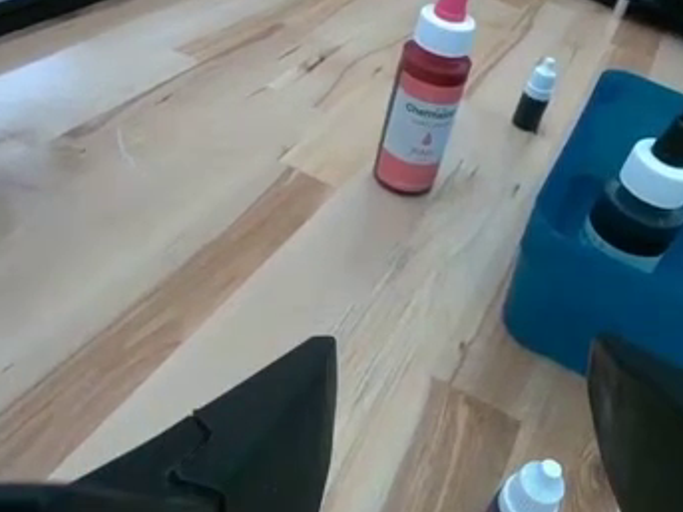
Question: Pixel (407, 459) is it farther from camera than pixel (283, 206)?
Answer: no

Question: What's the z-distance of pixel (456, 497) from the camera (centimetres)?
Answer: about 22.8 cm

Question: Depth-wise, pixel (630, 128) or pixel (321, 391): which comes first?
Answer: pixel (321, 391)

